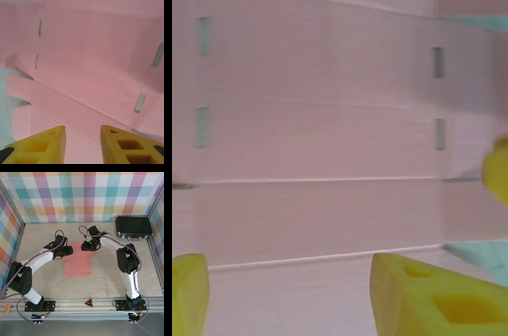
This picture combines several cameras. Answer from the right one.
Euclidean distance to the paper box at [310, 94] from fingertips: 5.0in
